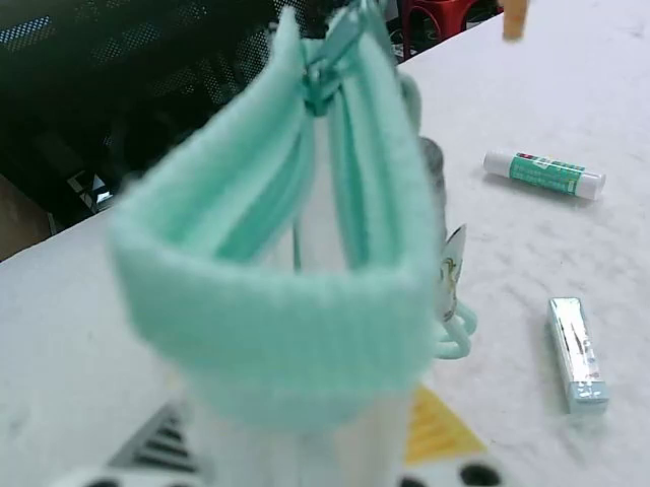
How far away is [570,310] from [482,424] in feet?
0.245

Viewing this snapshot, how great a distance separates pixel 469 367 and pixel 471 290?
0.175 ft

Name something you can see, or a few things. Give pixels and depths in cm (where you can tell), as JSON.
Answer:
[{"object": "mint pouch", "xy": [295, 274]}, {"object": "glue stick", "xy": [543, 172], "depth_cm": 31.3}]

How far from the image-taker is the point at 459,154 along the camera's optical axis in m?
0.381

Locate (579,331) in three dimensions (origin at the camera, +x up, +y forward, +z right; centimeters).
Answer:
(-4.3, 23.2, 12.8)

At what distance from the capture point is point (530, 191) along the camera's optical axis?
329 millimetres

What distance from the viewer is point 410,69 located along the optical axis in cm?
49.7

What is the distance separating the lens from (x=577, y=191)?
0.299m

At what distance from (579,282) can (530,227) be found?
2.03 inches

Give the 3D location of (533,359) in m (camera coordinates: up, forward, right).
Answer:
(-0.061, 0.246, 0.111)

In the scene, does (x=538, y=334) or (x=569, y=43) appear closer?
(x=538, y=334)

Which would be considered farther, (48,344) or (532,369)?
(48,344)

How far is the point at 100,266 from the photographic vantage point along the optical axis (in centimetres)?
42.2

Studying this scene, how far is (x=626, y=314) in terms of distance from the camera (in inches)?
9.79

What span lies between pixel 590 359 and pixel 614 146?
7.48 inches

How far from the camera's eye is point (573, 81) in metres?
0.401

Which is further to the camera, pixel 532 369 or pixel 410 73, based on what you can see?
pixel 410 73

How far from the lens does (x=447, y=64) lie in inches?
19.04
